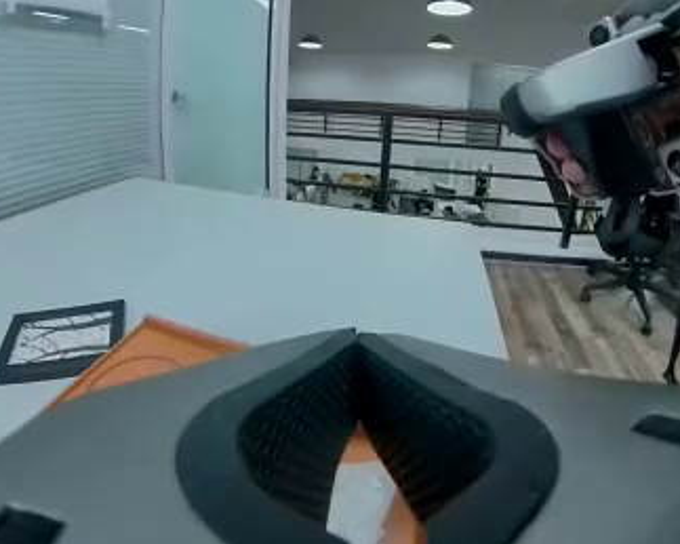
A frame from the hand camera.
- camera depth of the surface at (525, 53): 3.86 meters.
- camera range to the surface at (466, 114): 1.79 meters.
- the surface at (241, 188) vs the surface at (194, 102) nearer: The surface at (194, 102).
- farther-by the surface at (615, 363) vs the surface at (384, 262): 0.64 meters.
- camera-to-surface at (201, 275) distance: 0.49 meters.
